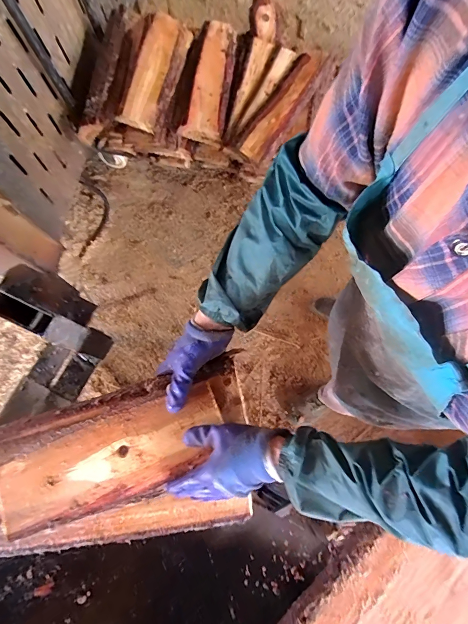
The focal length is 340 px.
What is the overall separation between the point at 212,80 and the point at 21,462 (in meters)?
1.316

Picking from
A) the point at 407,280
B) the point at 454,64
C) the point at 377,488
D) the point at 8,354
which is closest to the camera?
the point at 454,64

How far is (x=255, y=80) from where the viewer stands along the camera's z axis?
1.285 metres

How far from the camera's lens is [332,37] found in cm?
179.0

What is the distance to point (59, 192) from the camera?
4.500 ft

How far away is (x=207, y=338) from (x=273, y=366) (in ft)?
2.977

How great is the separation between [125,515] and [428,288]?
0.495m

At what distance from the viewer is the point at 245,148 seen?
3.937 feet

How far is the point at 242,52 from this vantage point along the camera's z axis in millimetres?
1312

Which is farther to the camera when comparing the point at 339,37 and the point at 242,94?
the point at 339,37

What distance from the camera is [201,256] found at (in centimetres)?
147.1

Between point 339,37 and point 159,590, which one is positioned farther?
point 339,37

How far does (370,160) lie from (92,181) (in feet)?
5.179

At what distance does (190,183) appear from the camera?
1.584m

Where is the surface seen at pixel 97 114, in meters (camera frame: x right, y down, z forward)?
(-0.461, -0.669, 1.231)

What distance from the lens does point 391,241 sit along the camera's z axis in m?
0.276

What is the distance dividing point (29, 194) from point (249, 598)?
51.23 inches

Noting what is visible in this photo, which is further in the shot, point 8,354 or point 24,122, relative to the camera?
point 8,354

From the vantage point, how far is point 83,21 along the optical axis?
1346mm

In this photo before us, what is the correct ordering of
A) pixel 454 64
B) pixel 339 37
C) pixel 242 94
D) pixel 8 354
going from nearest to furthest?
1. pixel 454 64
2. pixel 242 94
3. pixel 8 354
4. pixel 339 37

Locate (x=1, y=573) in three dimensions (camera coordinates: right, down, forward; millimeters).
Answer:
(-364, 412, 536)

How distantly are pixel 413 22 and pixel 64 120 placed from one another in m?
1.445

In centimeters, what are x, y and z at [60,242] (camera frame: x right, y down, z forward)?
(-68.9, -27.4, 142.3)
